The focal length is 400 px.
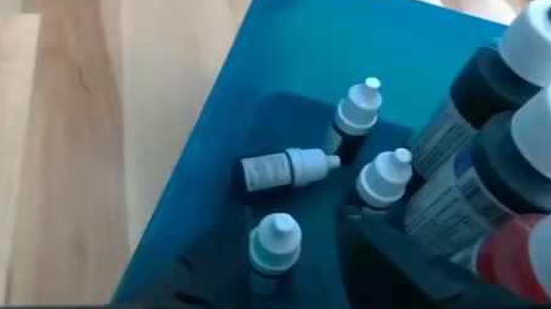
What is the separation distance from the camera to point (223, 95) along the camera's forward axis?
0.14m

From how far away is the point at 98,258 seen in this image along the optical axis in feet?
0.51

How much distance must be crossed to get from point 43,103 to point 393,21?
0.549 ft

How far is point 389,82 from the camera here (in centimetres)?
20.4

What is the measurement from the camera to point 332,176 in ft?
0.62

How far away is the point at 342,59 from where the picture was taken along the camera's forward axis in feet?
0.65

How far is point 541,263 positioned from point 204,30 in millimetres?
204

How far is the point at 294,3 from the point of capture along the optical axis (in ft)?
0.58

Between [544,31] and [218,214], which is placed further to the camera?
[218,214]

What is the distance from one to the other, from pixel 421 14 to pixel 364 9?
0.02 meters

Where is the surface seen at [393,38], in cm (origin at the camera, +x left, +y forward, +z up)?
(-5.3, 18.4, 5.3)

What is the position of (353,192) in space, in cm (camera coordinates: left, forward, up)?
(-3.5, 18.2, -1.7)

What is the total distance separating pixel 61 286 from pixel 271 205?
8.8cm

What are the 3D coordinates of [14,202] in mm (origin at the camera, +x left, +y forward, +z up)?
(108, 161, -20)

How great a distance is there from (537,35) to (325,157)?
0.09m

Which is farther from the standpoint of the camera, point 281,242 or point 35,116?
point 35,116

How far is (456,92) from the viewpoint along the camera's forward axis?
14.9 cm

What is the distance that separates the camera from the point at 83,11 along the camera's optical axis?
22.8 centimetres

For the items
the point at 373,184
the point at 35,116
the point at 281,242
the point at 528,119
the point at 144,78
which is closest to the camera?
the point at 528,119

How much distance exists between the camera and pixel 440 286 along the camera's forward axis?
0.210 ft

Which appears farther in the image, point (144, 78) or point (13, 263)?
point (144, 78)

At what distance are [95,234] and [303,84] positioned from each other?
12.5 cm

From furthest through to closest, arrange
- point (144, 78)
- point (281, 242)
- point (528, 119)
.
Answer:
point (144, 78) > point (281, 242) > point (528, 119)
